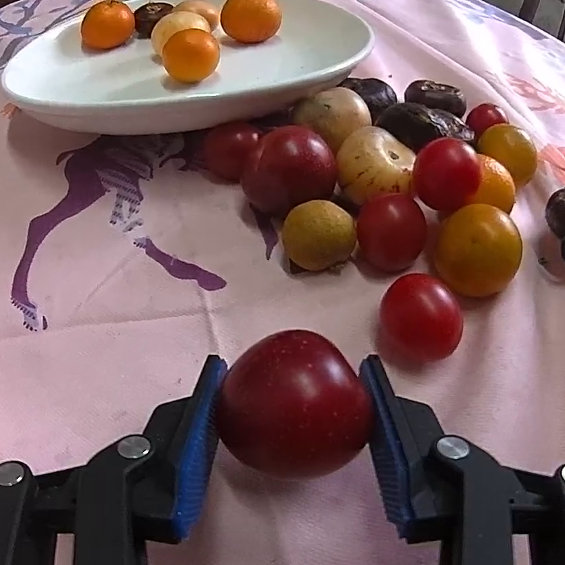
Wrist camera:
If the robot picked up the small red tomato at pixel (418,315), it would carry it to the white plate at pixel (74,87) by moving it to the left in the frame.
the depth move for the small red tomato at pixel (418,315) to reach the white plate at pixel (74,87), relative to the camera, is farther
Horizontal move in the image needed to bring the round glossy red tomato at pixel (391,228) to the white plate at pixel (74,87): left.
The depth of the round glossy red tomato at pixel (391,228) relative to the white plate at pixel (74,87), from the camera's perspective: closer.
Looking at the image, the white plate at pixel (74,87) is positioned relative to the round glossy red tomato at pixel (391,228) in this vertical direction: up.
